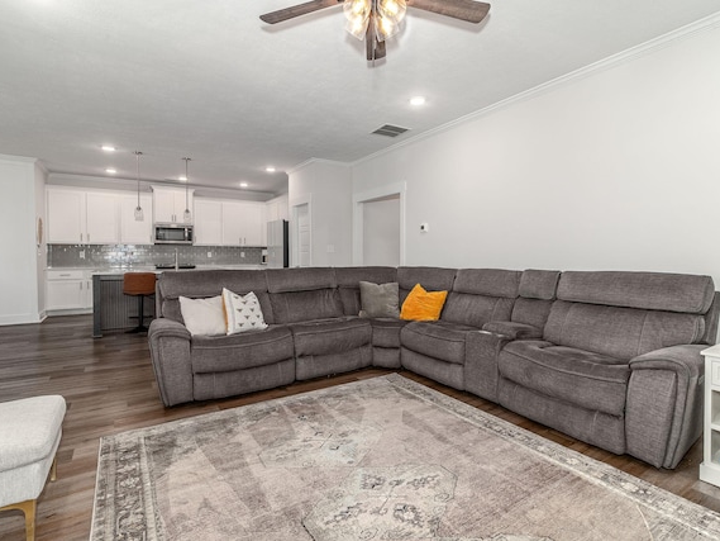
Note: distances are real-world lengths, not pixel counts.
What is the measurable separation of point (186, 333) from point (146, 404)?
2.12ft

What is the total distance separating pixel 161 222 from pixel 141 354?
170 inches

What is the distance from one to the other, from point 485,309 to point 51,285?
7686 mm

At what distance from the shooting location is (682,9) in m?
2.41

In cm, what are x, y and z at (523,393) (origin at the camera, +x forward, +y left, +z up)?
(258, -113, -85)

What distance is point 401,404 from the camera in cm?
283

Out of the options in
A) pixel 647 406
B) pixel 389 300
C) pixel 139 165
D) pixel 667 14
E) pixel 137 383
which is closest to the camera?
pixel 647 406

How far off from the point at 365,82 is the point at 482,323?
2.49 m

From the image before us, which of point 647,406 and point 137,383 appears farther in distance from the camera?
point 137,383

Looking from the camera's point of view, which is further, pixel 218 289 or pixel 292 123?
pixel 292 123

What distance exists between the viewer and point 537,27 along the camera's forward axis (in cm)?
259

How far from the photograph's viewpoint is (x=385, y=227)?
6.77 meters

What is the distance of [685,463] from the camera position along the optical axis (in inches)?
80.0

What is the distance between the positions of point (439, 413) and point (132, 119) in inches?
179

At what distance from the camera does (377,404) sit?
9.30 feet

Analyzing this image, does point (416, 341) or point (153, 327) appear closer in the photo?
point (153, 327)

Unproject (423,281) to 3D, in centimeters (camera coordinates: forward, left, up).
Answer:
(426, -72, -13)

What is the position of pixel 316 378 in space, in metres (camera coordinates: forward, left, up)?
(3.50, 0.40, -1.00)

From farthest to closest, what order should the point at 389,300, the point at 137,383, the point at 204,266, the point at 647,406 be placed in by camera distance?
1. the point at 204,266
2. the point at 389,300
3. the point at 137,383
4. the point at 647,406

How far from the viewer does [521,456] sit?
2.08 m

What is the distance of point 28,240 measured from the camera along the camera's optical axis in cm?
627

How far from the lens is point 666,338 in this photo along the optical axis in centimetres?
232

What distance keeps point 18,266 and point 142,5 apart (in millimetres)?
5857
